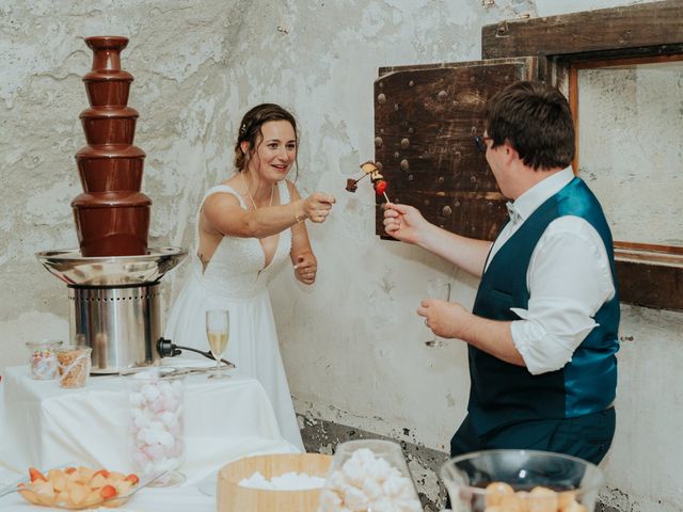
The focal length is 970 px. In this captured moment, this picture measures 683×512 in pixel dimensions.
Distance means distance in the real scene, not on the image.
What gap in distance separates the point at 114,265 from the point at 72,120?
8.08ft

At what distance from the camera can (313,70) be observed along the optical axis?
4973mm

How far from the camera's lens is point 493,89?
3600 mm

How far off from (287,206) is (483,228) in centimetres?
78

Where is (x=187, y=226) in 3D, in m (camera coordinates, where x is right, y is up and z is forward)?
(-0.91, 0.17, 5.73)

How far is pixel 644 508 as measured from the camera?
359 cm

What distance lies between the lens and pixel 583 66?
11.8ft

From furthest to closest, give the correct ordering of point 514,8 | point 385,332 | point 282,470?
point 385,332
point 514,8
point 282,470

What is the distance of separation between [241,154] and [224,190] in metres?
0.30

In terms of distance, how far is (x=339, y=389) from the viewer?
5.05m

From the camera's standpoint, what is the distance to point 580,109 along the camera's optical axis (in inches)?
145

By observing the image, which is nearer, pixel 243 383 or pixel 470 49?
pixel 243 383

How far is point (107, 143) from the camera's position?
293 cm

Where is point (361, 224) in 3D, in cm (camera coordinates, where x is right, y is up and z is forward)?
(10, 15, 478)

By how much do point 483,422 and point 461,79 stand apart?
1.40 meters

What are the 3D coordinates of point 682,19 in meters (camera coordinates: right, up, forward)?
(1.09, 0.75, 3.11)

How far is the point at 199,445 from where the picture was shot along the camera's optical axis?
273cm

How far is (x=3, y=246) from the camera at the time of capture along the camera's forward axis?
4.95 m

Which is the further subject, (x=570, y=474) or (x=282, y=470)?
(x=282, y=470)

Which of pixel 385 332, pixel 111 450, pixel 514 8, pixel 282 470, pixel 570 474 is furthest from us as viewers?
pixel 385 332

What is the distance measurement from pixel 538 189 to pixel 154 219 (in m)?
3.32

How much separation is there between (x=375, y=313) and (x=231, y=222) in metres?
1.00

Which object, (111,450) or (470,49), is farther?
(470,49)
